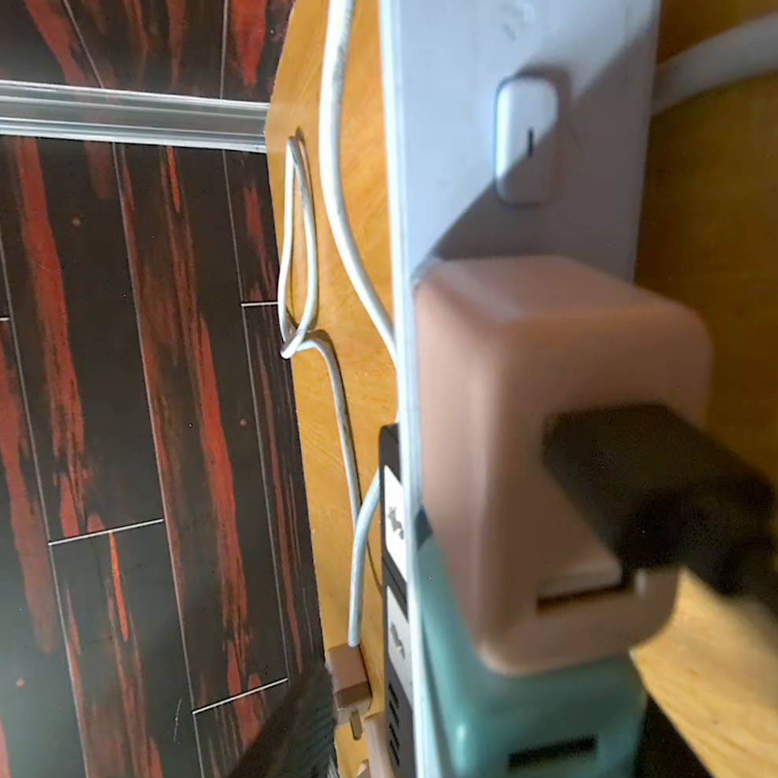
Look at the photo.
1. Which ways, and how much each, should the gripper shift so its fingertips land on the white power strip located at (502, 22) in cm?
Right: 0.2 centimetres, up: 9.8 centimetres, forward: 2.6 centimetres
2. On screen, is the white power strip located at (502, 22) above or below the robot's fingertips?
Above
